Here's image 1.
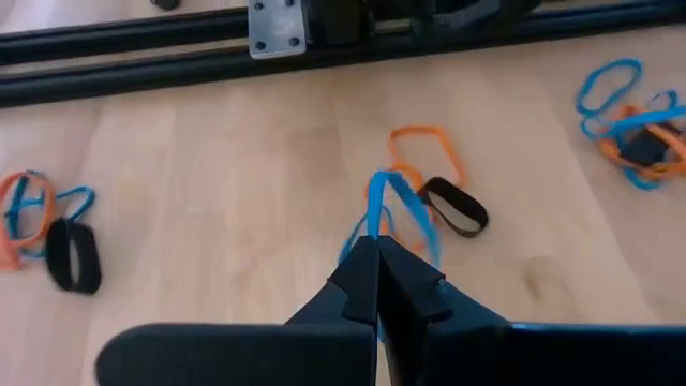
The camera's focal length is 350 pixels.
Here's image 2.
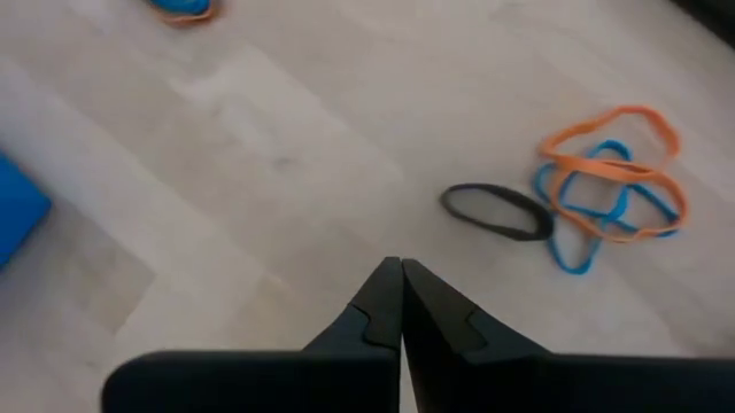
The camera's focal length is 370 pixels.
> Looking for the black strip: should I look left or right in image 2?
right
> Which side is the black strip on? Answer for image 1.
right
